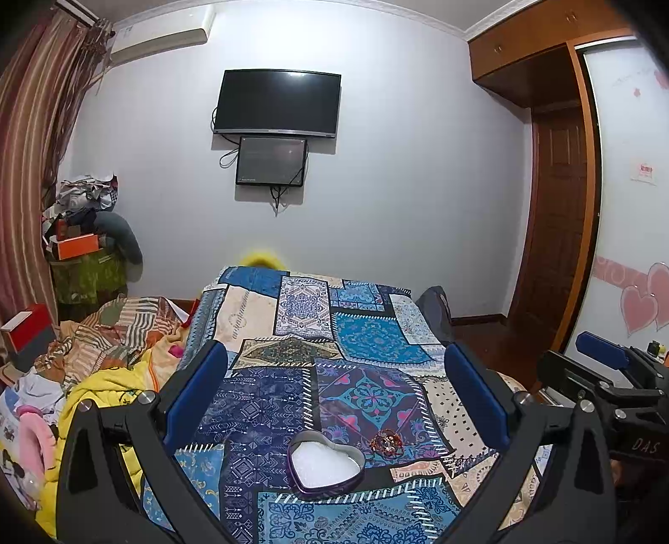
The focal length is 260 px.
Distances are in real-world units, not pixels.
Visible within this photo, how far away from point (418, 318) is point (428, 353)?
0.205 metres

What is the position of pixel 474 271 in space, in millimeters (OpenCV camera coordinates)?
(1118, -5, 1856)

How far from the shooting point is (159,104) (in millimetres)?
1149

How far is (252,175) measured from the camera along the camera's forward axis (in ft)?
4.418

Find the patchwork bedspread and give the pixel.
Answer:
(364, 335)

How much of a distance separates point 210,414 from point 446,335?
5.043ft

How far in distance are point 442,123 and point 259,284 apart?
161.8cm

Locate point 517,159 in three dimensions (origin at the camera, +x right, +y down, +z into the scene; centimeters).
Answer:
(156.8, -96.3, 165.1)

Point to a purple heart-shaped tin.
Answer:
(325, 464)

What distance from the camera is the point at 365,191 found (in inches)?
61.09

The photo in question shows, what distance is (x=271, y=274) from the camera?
3.018 feet

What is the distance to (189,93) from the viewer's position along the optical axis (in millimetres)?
1178

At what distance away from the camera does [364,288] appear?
3.246ft

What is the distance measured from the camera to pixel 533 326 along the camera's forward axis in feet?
5.296

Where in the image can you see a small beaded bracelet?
(387, 442)

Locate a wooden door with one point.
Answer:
(558, 234)

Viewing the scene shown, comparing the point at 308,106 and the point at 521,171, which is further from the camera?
the point at 521,171

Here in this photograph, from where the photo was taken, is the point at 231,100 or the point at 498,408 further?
the point at 231,100

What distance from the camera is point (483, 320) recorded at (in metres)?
1.999

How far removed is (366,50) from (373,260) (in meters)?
1.486
